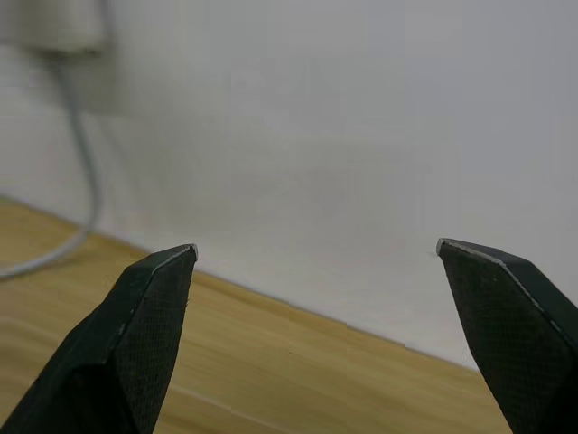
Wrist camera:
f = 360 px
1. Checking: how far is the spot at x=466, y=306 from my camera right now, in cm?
8.8 centimeters
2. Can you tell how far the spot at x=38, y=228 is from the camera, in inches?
12.2 inches
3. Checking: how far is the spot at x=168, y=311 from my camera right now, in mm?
80 millimeters
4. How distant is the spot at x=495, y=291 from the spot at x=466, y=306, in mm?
13 millimeters
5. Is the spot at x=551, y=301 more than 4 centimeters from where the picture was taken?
Yes
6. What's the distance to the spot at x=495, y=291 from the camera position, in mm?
76 millimeters
